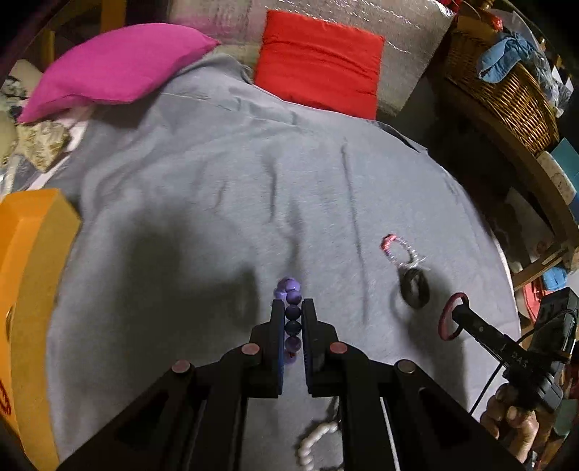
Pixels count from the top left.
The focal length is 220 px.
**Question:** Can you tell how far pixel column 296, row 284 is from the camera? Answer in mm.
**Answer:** Pixel column 296, row 284 sits 138 millimetres from the camera.

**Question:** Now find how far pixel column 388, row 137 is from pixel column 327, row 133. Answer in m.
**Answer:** Measured point to point, pixel column 327, row 133 and pixel column 388, row 137 are 0.219 metres apart.

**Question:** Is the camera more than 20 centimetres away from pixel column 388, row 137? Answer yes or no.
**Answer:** yes

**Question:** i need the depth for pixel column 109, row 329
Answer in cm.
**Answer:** Measured from the camera, pixel column 109, row 329 is 14.5 centimetres away.

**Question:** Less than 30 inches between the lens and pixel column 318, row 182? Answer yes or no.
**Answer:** yes

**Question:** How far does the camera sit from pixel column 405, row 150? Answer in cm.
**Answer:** Pixel column 405, row 150 lies at roughly 47.0 centimetres from the camera.

